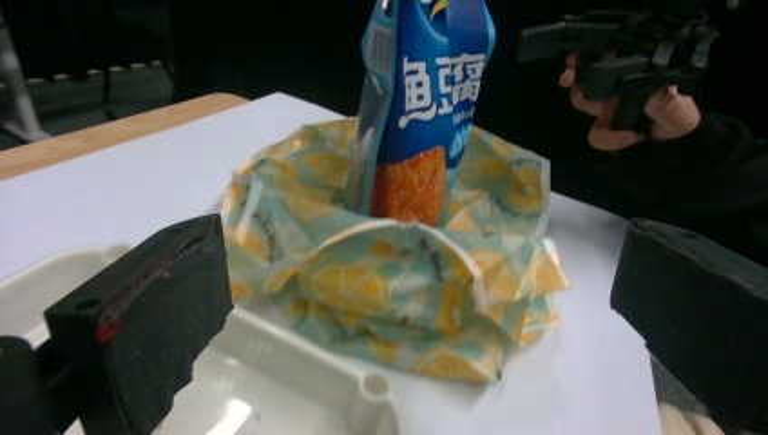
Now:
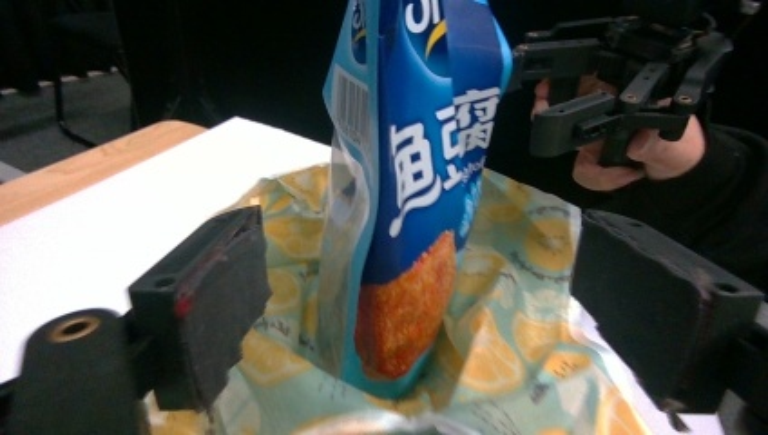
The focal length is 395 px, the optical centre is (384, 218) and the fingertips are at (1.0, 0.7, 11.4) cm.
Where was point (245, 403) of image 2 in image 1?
[295, 234]
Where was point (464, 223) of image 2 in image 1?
[454, 147]
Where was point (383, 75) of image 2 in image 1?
[401, 23]
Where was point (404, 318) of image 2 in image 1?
[405, 201]
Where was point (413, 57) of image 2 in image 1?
[421, 17]
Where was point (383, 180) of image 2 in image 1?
[397, 90]
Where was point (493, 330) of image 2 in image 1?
[467, 216]
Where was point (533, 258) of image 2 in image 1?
[512, 201]
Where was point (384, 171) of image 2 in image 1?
[397, 82]
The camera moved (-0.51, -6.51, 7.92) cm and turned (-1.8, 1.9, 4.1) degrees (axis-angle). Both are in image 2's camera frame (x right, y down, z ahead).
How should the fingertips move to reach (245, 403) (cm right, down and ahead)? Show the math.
Match in image 1: (295, 234)
Lens distortion: small
Without the rotation = (295, 234) rotated by (1.8, -1.9, -4.1) degrees = (282, 229)
Shift in y = 229 - 403 = -174 px
Pixels from centre = 229 - 218 = 11 px
Depth = (focal length * move down - pixels from centre * move ahead) / shift = (395 * (-6.51) - 11 * 7.92) / (-174) = (-2571.45 - 87.12) / (-174) = -2658.57 / (-174) = 15.3 cm
Right of the camera = (x - centre x) * depth / focal length = (245 - 384) * 15.3 / 395 = -5.4 cm
Down from the camera = (y - centre y) * depth / focal length = (403 - 218) * 15.3 / 395 = 7.2 cm
Offset = (right, down, depth) - fingertips = (-5.4, 7.2, 15.3) - (1.0, 0.7, 11.4) = (-6.4, 6.5, 3.9) cm
Between the fingers? no
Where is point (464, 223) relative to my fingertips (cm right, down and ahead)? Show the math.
Match in image 1: (454, 147)
Lens distortion: small
Without the rotation = (454, 147) rotated by (1.8, -1.9, -4.1) degrees = (435, 130)
Shift in y = 130 - 223 = -93 px
Pixels from centre = 130 - 218 = -88 px
Depth = (focal length * move down - pixels from centre * move ahead) / shift = (395 * (-6.51) - (-88) * 7.92) / (-93) = (-2571.45 - (-696.96)) / (-93) = -1874.49 / (-93) = 20.2 cm
Right of the camera = (x - centre x) * depth / focal length = (464 - 384) * 20.2 / 395 = 4.1 cm
Down from the camera = (y - centre y) * depth / focal length = (223 - 218) * 20.2 / 395 = 0.3 cm
Offset = (right, down, depth) - fingertips = (4.1, 0.3, 20.2) - (1.0, 0.7, 11.4) = (3.1, -0.4, 8.8) cm
Between the fingers? no
